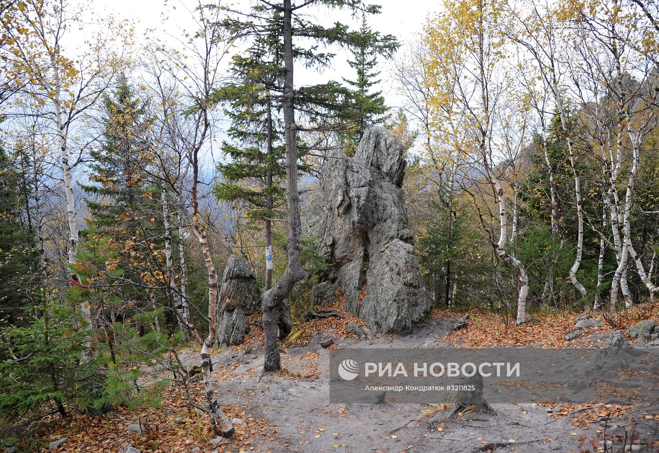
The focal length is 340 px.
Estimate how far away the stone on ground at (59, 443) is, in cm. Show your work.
Endpoints: (48, 446), (68, 438)
Actual span ≈ 30.2 cm
Apparent span = sqrt((68 - 48)^2 + (446 - 438)^2) = 22 px
Depth = focal length * actual span / apparent span = 340 * 30.2 / 22 = 466.7 cm
